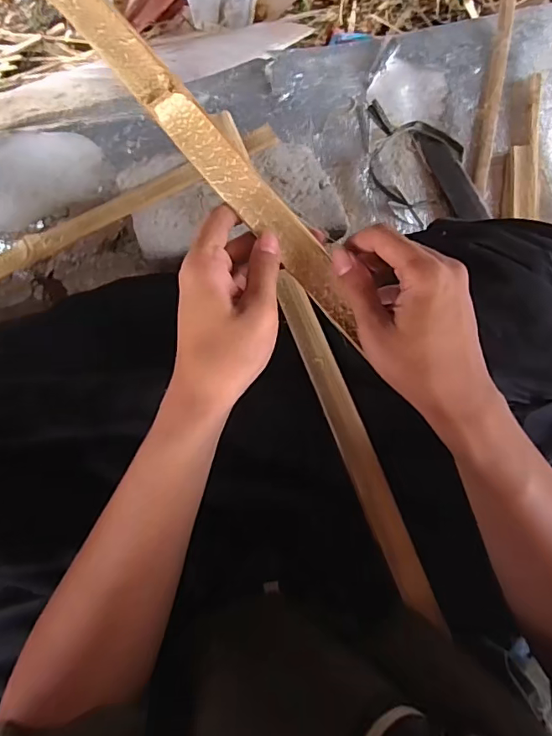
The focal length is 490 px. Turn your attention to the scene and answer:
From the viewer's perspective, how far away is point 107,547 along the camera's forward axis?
0.316 metres

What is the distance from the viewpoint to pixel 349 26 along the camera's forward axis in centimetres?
109.3

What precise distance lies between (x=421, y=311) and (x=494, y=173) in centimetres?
41.8

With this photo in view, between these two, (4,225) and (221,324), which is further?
(4,225)

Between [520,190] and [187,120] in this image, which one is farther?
[520,190]

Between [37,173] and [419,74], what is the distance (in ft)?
1.687

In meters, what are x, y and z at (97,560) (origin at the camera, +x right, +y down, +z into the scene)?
(-0.108, 0.112, 0.318)

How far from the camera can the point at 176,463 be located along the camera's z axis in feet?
1.002

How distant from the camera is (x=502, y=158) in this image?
23.19 inches

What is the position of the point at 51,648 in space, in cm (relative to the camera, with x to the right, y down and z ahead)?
(-13.3, 16.1, 31.9)

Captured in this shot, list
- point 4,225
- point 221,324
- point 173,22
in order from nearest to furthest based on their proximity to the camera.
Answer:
point 221,324, point 4,225, point 173,22

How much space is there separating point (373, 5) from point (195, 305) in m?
1.200

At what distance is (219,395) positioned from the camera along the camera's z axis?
300 millimetres

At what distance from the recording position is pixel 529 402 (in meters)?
0.384

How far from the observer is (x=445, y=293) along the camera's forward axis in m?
0.290

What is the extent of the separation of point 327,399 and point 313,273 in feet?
0.467

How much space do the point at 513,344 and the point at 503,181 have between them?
33.0 cm

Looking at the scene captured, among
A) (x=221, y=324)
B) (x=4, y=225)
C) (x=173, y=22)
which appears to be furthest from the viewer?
(x=173, y=22)

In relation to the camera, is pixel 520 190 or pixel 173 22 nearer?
pixel 520 190

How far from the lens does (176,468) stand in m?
0.306

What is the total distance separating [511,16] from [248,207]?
56.4cm

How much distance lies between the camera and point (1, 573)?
0.364 m

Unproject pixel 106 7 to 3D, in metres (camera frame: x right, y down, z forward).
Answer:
(-0.107, -0.229, 0.279)
